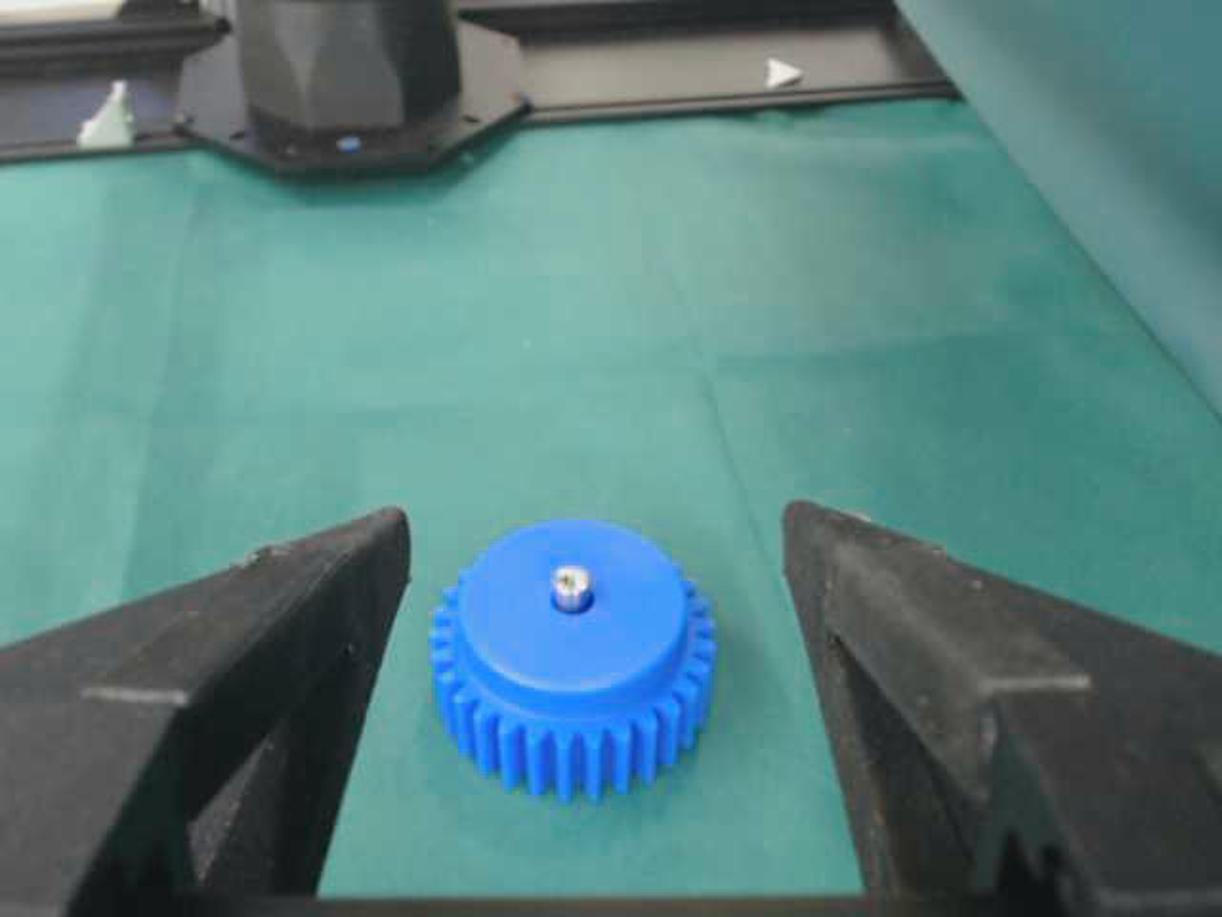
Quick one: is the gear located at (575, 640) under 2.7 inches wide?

no

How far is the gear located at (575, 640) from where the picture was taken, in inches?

about 14.8 inches

